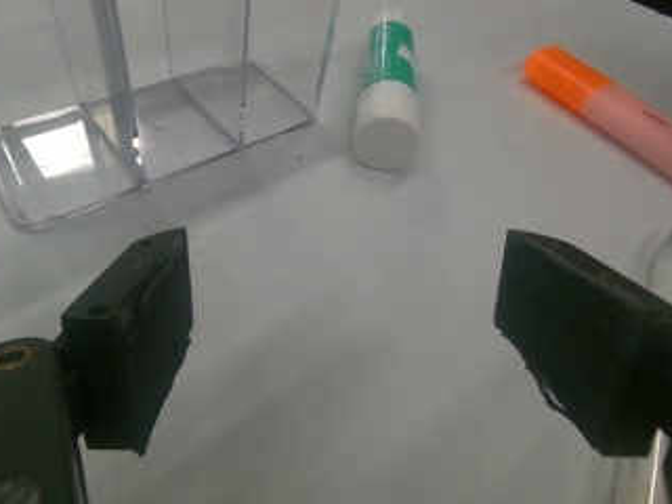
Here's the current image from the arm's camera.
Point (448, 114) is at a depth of 22.5 centimeters.
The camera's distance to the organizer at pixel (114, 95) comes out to 12.7 centimeters.
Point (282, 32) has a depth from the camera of 15.3 centimeters.
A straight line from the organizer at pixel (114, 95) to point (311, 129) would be 9.0 centimeters long.
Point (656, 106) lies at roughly 26.6 centimeters from the camera.
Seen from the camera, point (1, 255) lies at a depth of 13.2 centimeters.
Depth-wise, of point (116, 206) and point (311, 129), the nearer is point (116, 206).
